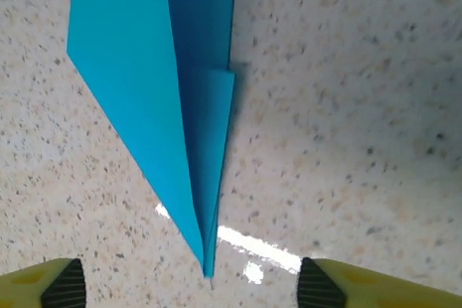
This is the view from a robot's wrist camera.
I can touch the creased cyan paper plane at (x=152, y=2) with my fingertips by moving 0.02 metres left, 0.05 metres up and 0.11 metres forward.
